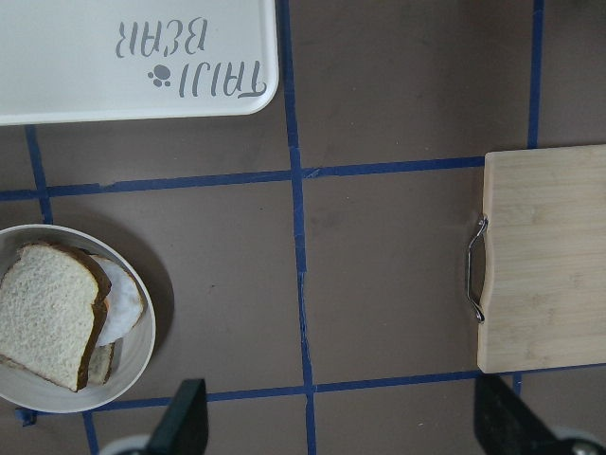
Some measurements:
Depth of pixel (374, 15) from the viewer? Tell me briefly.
Pixel (374, 15) sits about 40.0 centimetres away.

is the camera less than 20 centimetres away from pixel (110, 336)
Nope.

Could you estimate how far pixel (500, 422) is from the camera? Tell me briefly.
Close to 12.6 centimetres.

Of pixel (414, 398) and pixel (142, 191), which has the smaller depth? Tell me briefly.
That would be pixel (142, 191).

